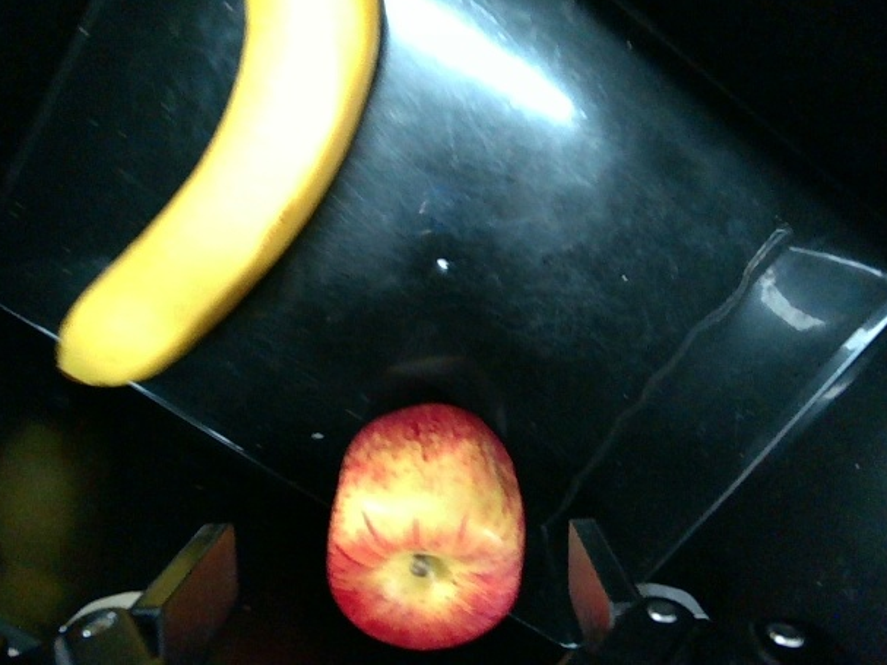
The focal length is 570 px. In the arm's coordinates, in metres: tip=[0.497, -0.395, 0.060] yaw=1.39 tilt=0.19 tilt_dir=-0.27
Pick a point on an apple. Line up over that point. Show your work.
Apple: at (425, 547)
Where the gripper would land: (406, 529)
Offset right in the picture ~ 0.006 m
Offset up in the picture ~ -0.006 m
Picture right, in the arm's axes = (cos(yaw), sin(yaw)) = (cos(1.39), sin(1.39)) = (0.180, 0.984)
Picture up, in the arm's axes = (-sin(yaw), cos(yaw)) = (-0.984, 0.180)
Move = offset right * picture right + offset up * picture up = 0.006 * (0.180, 0.984) + (-0.006) * (-0.984, 0.180) = (0.007, 0.005) m
Goal = tip + move = (0.497, -0.395) + (0.007, 0.005) = (0.504, -0.390) m
Distance to move = sqrt(0.007**2 + 0.005**2) = 0.009 m
Lined up before the move (within 0.02 m)? 0.009 < 0.02, so yes
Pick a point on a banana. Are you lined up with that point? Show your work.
Banana: at (266, 168)
Where the gripper would land: (406, 529)
Offset right in the picture ~ -0.040 m
Offset up in the picture ~ 0.102 m
Picture right, in the arm's axes = (cos(yaw), sin(yaw)) = (cos(1.39), sin(1.39)) = (0.180, 0.984)
Picture up, in the arm's axes = (-sin(yaw), cos(yaw)) = (-0.984, 0.180)
Move = offset right * picture right + offset up * picture up = -0.040 * (0.180, 0.984) + 0.102 * (-0.984, 0.180) = (-0.108, -0.021) m
Goal = tip + move = (0.497, -0.395) + (-0.108, -0.021) = (0.389, -0.416) m
Distance to move = sqrt((-0.108)**2 + (-0.021)**2) = 0.110 m
Lined up (within 0.02 m)? 0.110 >= 0.02, so no
